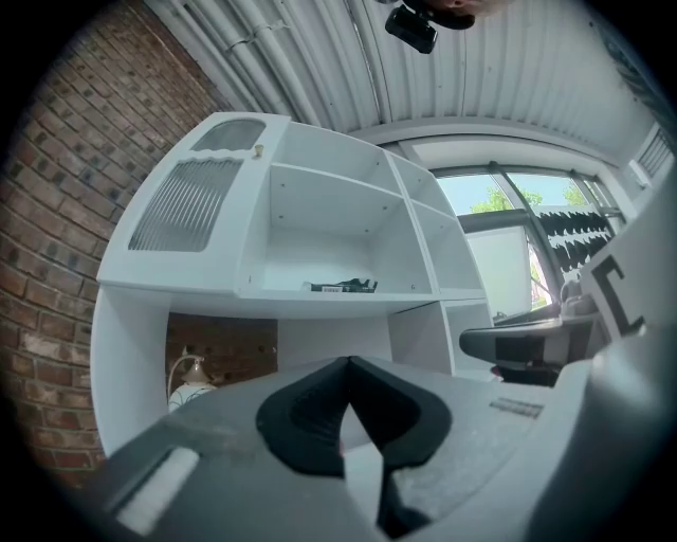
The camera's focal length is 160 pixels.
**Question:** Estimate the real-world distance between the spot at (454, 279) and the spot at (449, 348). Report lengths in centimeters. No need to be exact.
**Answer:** The distance is about 35 cm.

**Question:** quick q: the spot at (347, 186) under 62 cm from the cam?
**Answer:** Yes

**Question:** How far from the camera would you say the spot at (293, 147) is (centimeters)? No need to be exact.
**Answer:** It's 51 cm away.

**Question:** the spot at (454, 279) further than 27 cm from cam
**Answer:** Yes

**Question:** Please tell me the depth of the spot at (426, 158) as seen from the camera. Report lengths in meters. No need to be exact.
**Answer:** Close to 1.15 m.

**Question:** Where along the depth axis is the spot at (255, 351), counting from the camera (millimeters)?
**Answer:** About 689 mm from the camera.

